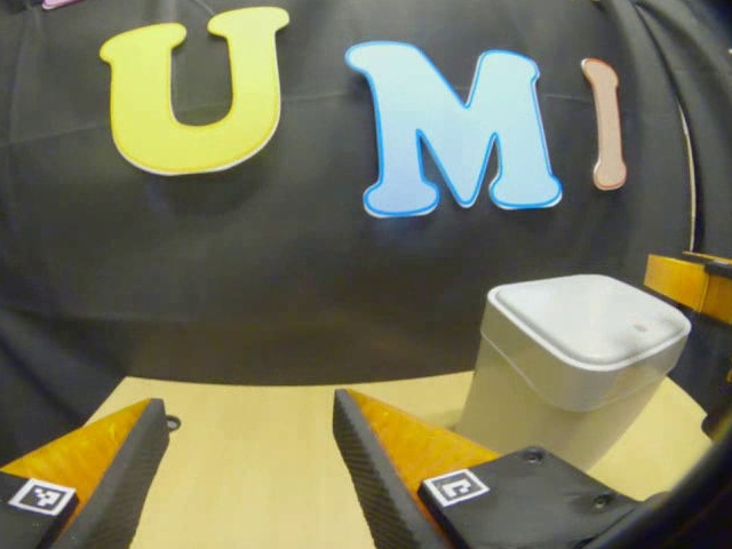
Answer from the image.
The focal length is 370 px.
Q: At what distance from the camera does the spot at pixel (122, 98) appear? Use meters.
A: 0.487 m.
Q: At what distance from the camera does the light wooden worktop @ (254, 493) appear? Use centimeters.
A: 43.4 cm.
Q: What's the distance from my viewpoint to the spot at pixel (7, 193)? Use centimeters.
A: 47.5 cm.
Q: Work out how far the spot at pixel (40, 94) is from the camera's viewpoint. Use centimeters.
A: 44.1 cm.
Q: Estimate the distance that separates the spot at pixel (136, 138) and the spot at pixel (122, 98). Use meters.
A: 0.102 m.
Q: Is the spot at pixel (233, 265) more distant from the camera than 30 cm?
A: Yes.
